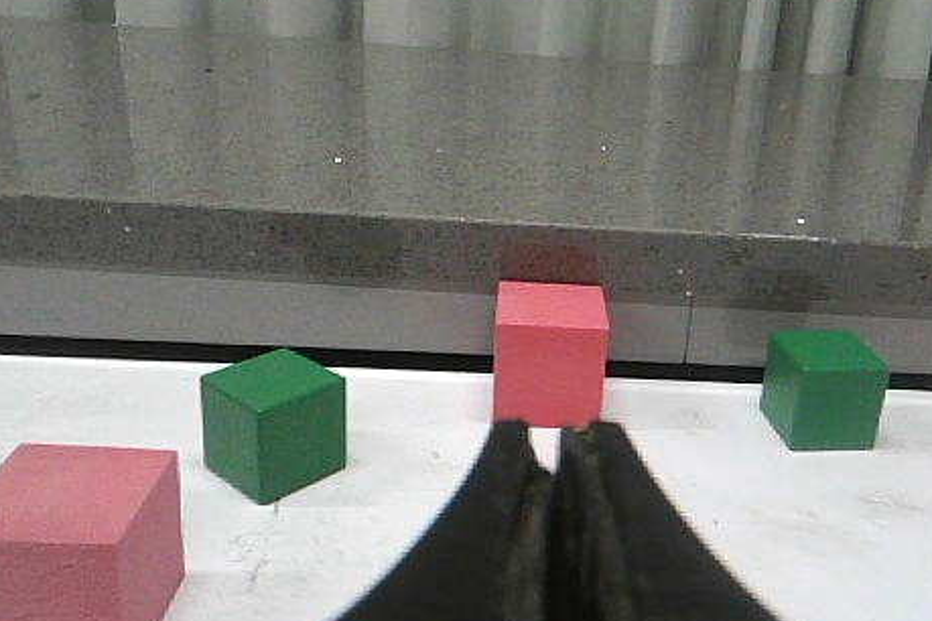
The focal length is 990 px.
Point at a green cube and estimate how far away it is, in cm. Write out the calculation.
Pixel: (271, 406)
Edges: (273, 352), (273, 500)
Size in the image = 500 - 352 = 148 px
Real size: about 7.1 cm
Distance = focal length * real size / size in the image = 990 * 7.1 / 148 = 47.5 cm
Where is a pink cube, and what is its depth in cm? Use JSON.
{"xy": [63, 553], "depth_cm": 33.1}
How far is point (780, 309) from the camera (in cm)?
59.4
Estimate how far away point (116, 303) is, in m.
0.579
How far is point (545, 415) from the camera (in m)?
0.535
